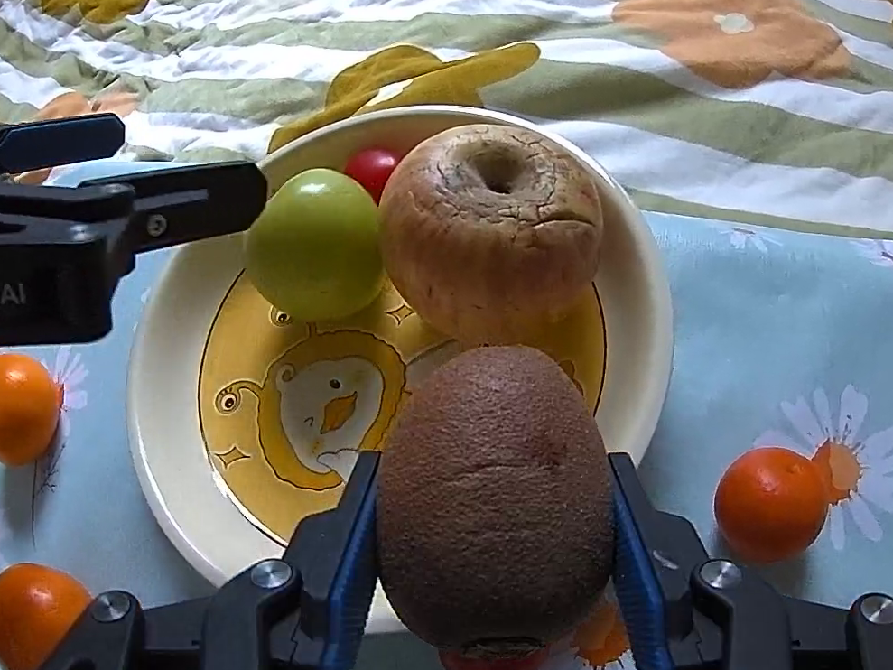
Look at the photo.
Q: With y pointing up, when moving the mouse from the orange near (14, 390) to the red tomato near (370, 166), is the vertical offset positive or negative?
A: positive
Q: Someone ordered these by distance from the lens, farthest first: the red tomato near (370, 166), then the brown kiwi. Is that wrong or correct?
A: correct
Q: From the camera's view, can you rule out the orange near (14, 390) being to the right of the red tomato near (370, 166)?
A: yes
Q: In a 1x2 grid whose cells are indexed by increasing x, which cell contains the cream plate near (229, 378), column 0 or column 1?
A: column 0
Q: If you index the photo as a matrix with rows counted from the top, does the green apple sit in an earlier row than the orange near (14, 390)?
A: yes
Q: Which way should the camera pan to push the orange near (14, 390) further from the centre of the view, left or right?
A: right
